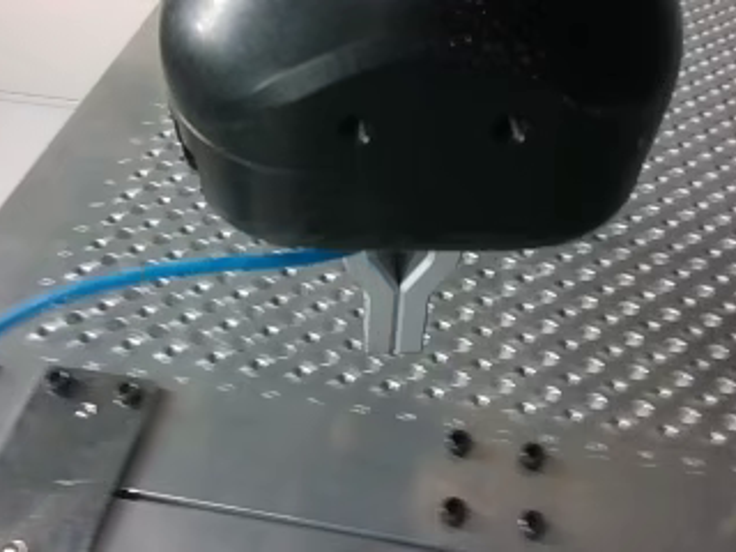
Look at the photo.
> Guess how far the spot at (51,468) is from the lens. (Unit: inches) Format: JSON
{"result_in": 10.5}
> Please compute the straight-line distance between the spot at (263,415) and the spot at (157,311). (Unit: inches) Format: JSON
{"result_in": 3.1}
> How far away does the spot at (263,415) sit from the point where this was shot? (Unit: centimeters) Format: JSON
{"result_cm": 29.5}
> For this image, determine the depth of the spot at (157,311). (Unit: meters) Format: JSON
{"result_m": 0.331}
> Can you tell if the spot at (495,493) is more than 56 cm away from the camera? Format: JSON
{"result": false}
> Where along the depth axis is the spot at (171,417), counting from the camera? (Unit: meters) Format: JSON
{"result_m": 0.290}
